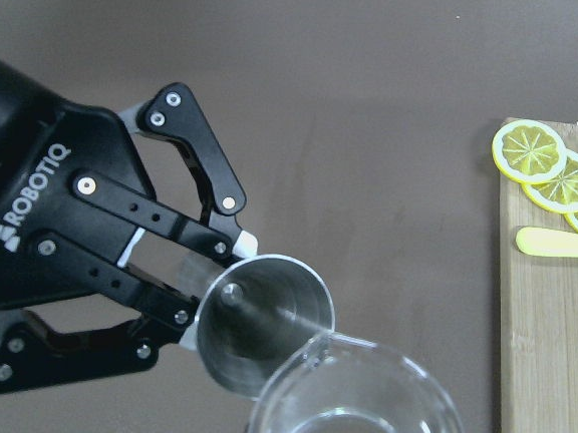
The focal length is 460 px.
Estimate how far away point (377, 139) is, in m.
0.414
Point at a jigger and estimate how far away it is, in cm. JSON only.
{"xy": [259, 312], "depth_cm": 18.1}
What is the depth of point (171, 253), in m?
0.383
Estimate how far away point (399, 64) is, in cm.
43.9
